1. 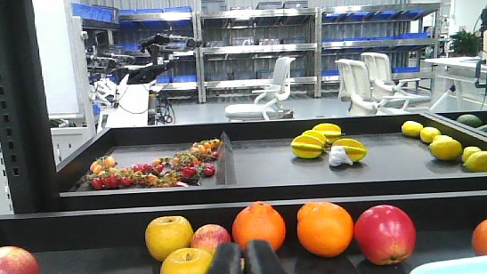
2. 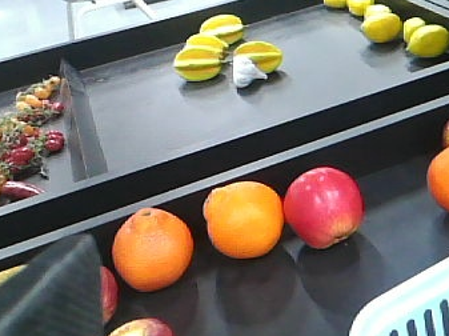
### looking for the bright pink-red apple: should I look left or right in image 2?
Right.

